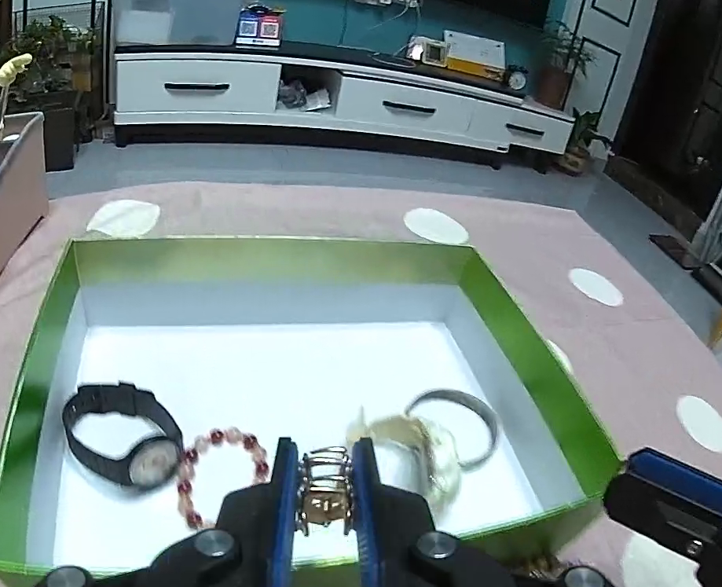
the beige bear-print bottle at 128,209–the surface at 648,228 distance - Not found.
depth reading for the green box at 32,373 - 0.181 meters.
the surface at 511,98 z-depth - 1.951 meters.
